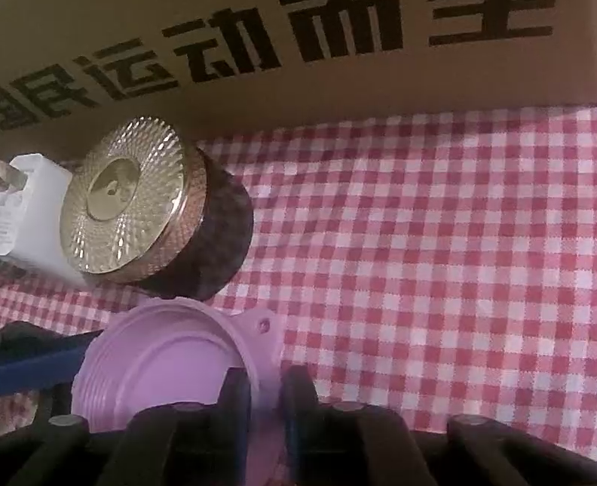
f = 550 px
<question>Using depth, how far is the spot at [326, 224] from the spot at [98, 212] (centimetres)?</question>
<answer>7.5</answer>
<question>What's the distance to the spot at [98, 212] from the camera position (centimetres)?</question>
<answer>17.7</answer>
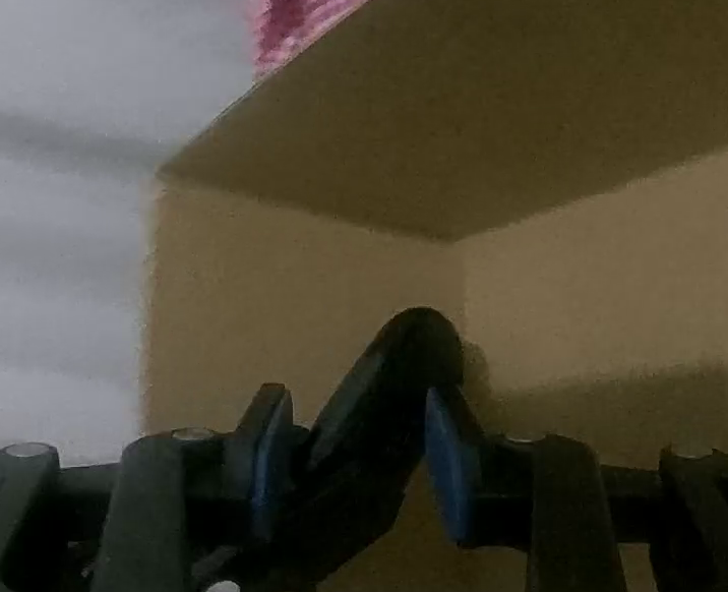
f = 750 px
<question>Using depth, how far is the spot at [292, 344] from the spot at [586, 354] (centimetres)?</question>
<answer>8.1</answer>
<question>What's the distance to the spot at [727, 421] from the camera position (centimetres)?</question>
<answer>17.2</answer>
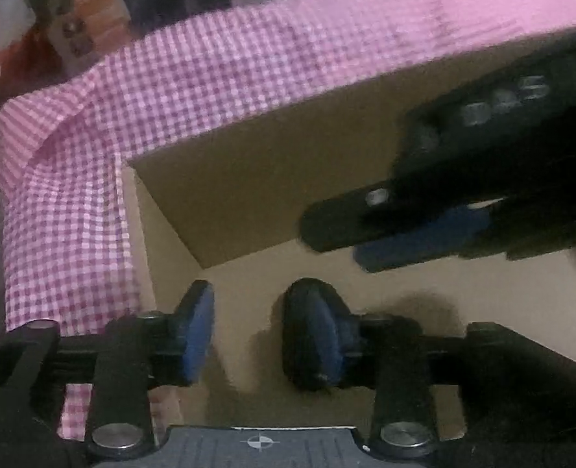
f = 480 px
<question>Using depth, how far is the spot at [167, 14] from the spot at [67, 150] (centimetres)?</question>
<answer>80.0</answer>
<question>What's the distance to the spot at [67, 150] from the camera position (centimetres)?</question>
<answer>35.9</answer>
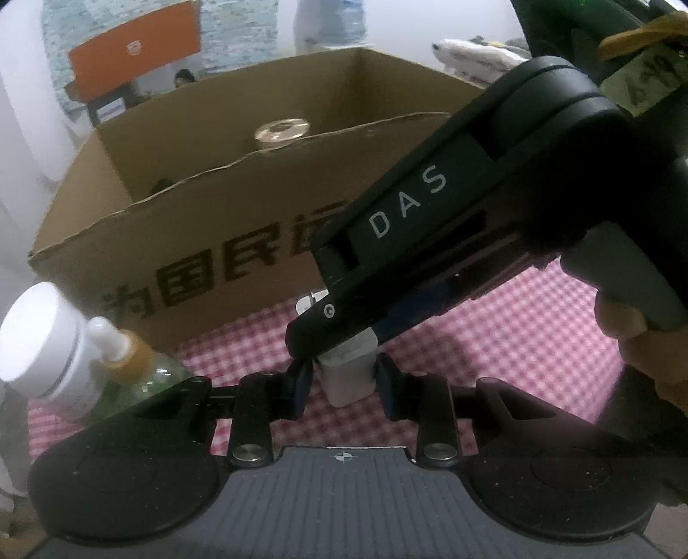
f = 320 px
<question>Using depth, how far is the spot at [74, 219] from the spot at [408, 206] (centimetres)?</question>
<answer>21.9</answer>
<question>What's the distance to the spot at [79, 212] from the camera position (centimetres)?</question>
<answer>16.7</answer>
